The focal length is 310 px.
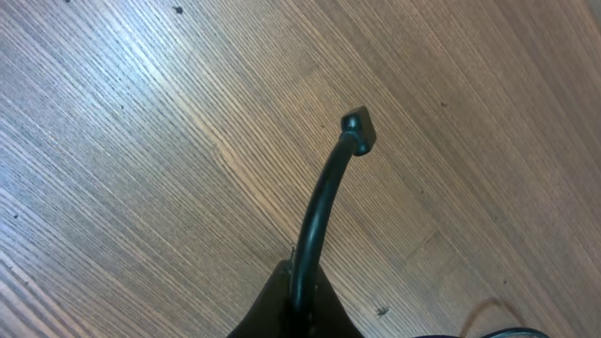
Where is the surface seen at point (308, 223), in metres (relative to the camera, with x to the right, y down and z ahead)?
(0.002, 0.014, 0.077)

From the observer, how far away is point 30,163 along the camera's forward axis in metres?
0.174

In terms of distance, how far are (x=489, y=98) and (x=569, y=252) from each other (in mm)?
178

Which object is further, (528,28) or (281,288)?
(528,28)

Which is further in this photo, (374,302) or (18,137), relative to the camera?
(374,302)

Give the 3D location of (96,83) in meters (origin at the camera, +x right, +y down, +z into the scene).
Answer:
(-0.123, -0.052, 0.183)

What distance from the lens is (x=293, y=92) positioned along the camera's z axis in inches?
8.62

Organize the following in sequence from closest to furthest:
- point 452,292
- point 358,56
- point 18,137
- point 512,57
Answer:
point 18,137
point 358,56
point 452,292
point 512,57

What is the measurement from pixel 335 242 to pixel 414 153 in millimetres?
97

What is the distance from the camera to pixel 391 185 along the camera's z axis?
0.791 ft

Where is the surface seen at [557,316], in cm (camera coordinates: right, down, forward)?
(25.1, 14.4, 29.3)

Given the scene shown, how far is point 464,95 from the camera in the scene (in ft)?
0.865

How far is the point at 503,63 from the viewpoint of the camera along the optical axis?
0.909 feet

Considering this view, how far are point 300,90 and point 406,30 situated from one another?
107 millimetres

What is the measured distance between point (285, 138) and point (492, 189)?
19.5 centimetres

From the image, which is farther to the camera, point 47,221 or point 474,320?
point 474,320

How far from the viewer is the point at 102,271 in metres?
0.183

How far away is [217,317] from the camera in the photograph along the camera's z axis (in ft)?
0.663

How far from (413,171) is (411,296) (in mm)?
102

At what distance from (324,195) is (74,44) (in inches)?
7.51

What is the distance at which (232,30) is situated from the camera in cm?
20.7

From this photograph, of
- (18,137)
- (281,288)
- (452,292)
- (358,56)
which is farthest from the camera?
(452,292)

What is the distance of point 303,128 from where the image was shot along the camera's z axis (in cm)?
22.1
